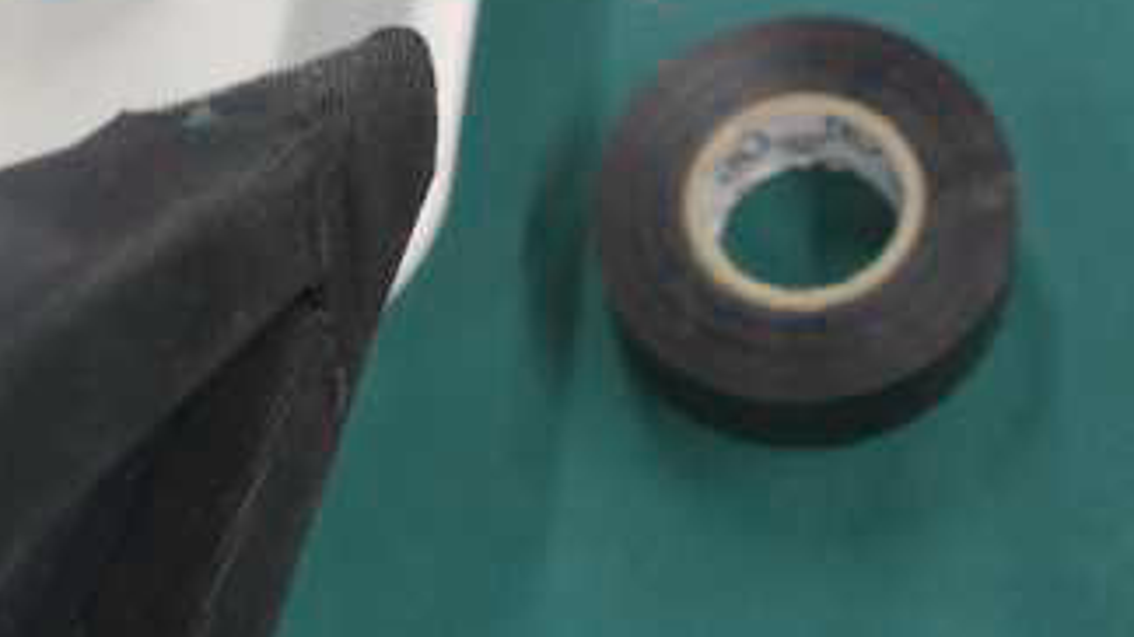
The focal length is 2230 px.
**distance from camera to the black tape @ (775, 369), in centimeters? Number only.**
33.1

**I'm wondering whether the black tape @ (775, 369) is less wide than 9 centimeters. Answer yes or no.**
Yes.

